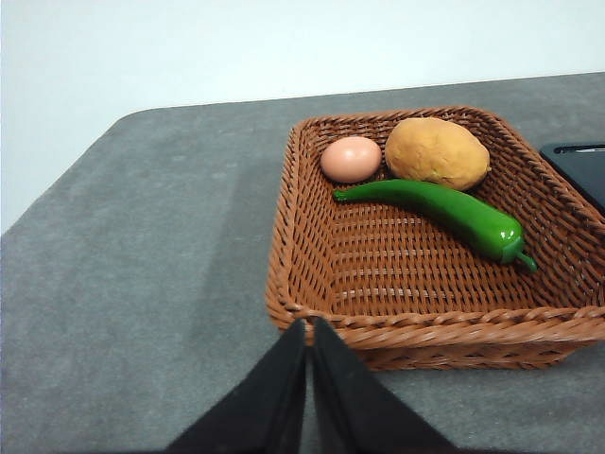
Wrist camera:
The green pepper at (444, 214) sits 322 mm from the camera.
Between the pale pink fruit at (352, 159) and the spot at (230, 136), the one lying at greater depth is the spot at (230, 136).
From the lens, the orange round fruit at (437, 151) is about 357 mm away.
